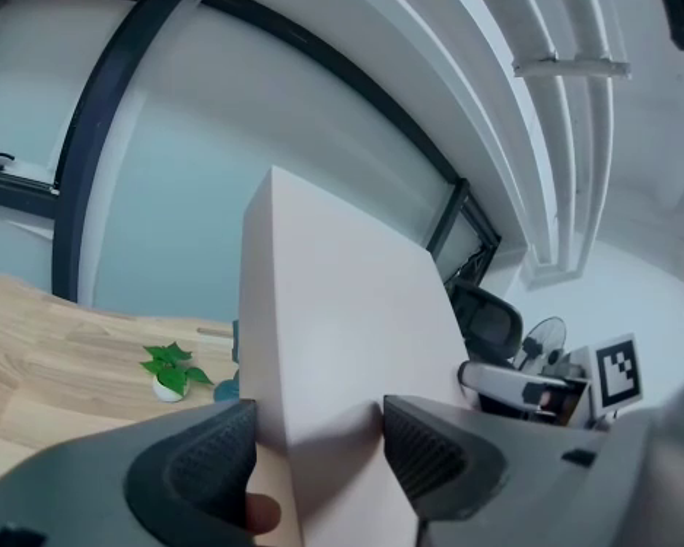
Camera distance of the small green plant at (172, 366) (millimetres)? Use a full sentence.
Measured from the camera, the small green plant at (172, 366) is 267 millimetres away.
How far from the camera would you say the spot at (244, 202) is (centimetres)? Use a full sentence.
The estimated depth of the spot at (244, 202) from the camera is 76.0 centimetres.
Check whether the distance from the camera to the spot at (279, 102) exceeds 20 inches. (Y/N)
Y.
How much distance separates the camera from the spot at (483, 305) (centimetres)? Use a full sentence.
In this image, the depth of the spot at (483, 305) is roughly 61.3 centimetres.
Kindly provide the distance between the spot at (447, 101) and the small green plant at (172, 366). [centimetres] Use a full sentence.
The real-world distance between the spot at (447, 101) and the small green plant at (172, 366) is approximately 115.2 centimetres.
